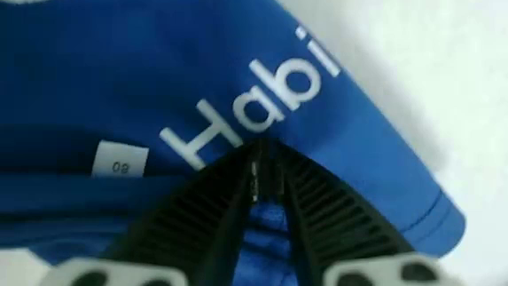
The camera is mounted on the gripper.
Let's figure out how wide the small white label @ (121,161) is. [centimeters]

Around 1.6 cm

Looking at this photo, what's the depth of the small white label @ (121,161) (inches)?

Around 5.1 in

